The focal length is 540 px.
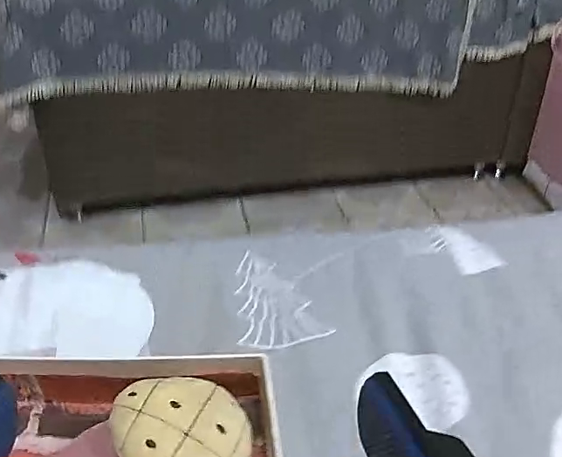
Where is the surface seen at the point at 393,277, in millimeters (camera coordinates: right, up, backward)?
(73, -31, -345)

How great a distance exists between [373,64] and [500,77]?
486mm

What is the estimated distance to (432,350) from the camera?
29.5 cm

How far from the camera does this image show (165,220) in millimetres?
1620

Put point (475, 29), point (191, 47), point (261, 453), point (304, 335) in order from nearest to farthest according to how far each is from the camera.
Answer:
1. point (261, 453)
2. point (304, 335)
3. point (191, 47)
4. point (475, 29)

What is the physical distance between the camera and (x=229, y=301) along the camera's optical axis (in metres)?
0.325

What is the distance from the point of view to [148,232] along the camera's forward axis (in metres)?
1.572

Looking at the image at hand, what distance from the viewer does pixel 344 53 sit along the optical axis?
1445mm

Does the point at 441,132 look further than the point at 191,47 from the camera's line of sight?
Yes

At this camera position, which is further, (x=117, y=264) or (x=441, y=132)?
(x=441, y=132)

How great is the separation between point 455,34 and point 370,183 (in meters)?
0.590

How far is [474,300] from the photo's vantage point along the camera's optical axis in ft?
1.078

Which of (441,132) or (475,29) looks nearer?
(475,29)

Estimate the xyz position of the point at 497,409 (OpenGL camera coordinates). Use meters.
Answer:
(0.120, -0.094, -0.263)

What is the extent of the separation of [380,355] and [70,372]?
16.7 cm

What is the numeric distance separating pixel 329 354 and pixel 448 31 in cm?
142.8

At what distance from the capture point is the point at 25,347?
0.940 feet

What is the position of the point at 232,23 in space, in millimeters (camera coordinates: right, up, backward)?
(-111, 528, -1320)

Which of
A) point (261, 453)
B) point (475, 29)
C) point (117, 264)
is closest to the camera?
point (261, 453)

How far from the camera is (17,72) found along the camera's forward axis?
1.202m

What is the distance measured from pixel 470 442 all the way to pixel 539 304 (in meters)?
0.122

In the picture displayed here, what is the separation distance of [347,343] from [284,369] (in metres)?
0.040

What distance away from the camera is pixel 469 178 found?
190.8cm
